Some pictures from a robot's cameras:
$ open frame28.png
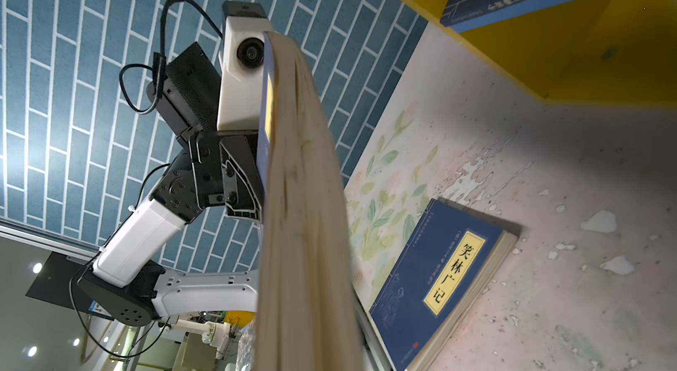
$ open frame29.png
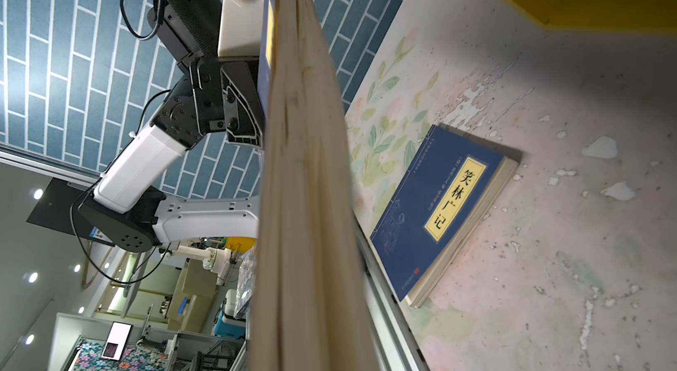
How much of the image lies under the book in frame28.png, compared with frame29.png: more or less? less
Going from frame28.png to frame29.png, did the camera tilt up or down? down
